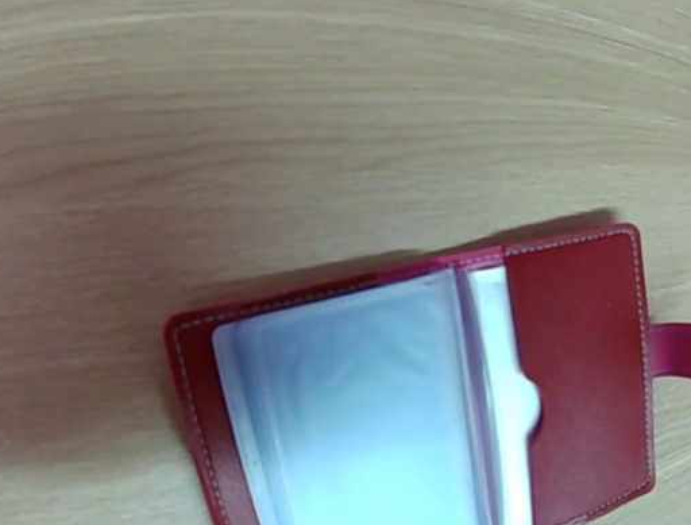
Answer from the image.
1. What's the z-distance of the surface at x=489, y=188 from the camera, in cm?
16.9
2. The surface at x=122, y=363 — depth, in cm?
13.3
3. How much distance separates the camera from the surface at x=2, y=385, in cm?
12.1
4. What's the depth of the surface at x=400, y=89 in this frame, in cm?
15.8
